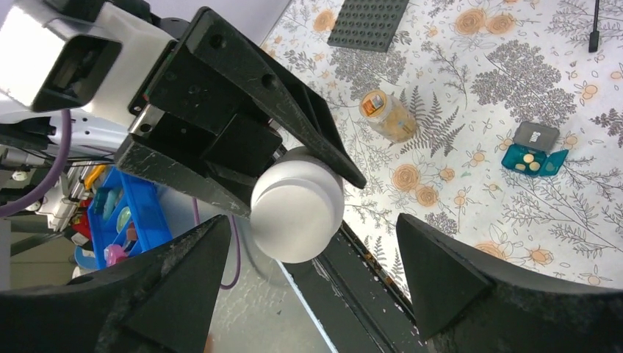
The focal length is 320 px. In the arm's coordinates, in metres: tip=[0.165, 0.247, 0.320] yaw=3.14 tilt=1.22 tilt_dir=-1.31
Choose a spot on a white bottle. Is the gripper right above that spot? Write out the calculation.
White bottle: pixel (297, 198)
Going straight down, the gripper lands at: (312, 219)
Offset right in the image: about 0.000 m
Offset up in the image: about 0.009 m
Image right, in the arm's axes = (cos(yaw), sin(yaw)) = (cos(3.14), sin(3.14)) = (-1.000, 0.002)
Image up, in the arm's axes = (-sin(yaw), cos(yaw)) = (-0.002, -1.000)
Move = offset right * image right + offset up * image up = 0.000 * (-1.000, 0.002) + 0.009 * (-0.002, -1.000) = (0.000, -0.009) m
New position = tip + move = (0.165, 0.247) + (0.000, -0.009) = (0.165, 0.238) m
Distance to move = sqrt(0.000^2 + (-0.009)^2) = 0.009 m
Lined up (within 0.02 m)? 0.009 < 0.02, so yes
